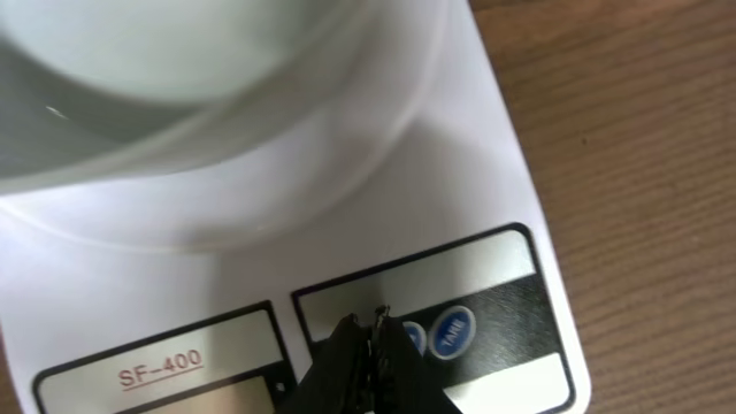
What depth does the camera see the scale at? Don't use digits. Ten centimetres.
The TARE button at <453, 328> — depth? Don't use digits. Ten centimetres.
